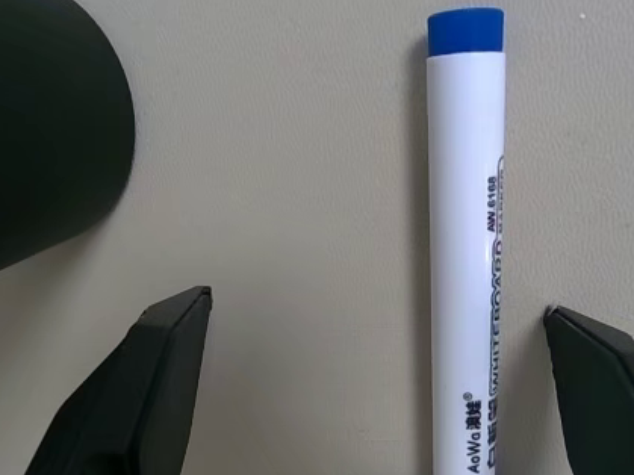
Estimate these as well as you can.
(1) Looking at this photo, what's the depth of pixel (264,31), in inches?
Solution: 5.0 inches
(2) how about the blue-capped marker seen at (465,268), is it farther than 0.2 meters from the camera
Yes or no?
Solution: No
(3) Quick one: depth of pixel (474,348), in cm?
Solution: 11.8 centimeters
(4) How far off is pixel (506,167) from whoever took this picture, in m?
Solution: 0.121 meters
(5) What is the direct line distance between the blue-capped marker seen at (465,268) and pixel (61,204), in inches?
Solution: 3.2 inches
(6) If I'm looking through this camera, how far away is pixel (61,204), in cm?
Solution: 11.9 centimeters
